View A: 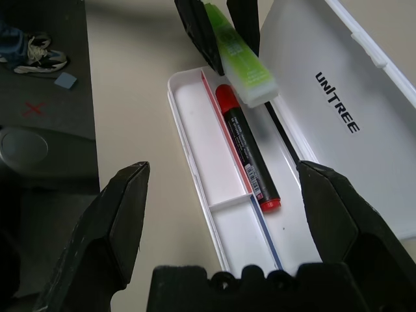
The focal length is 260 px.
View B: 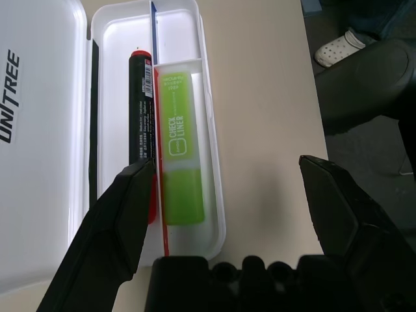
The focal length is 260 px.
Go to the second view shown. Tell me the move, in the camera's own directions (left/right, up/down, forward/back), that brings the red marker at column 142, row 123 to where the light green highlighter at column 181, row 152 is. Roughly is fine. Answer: Right by 27 mm, then down by 19 mm, then back by 5 mm
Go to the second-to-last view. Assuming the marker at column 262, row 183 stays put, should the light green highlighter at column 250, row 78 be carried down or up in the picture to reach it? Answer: Down
